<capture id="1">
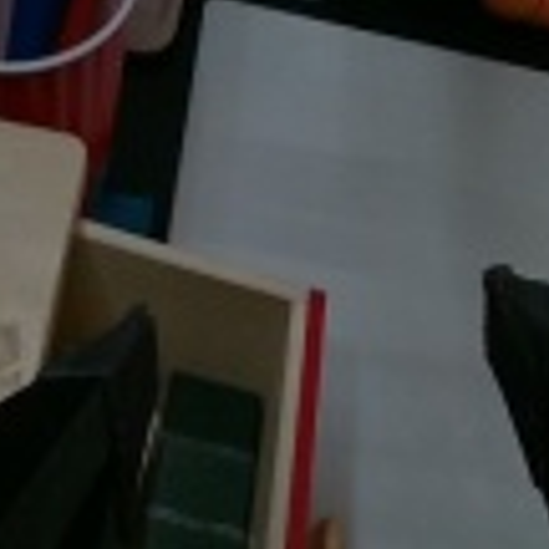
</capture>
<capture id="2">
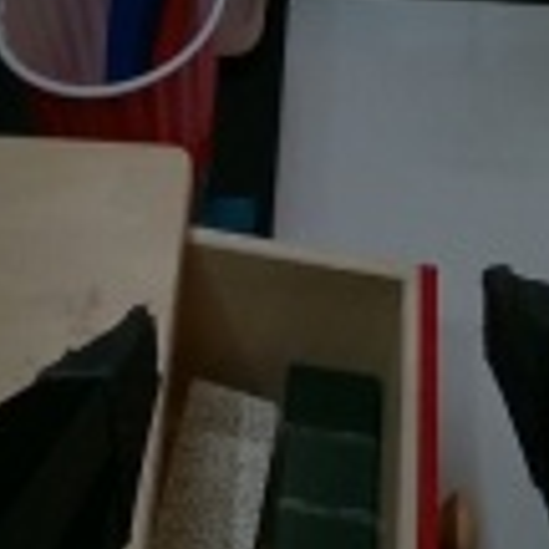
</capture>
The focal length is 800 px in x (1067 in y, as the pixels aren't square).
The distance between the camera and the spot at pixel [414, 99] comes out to 444 millimeters.
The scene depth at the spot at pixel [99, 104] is 317 millimeters.
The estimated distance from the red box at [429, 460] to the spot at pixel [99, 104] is 165 millimeters.
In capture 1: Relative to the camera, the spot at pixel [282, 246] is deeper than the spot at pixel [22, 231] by 141 millimeters.
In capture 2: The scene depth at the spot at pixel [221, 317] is 308 millimeters.
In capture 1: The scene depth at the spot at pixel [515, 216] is 440 millimeters.
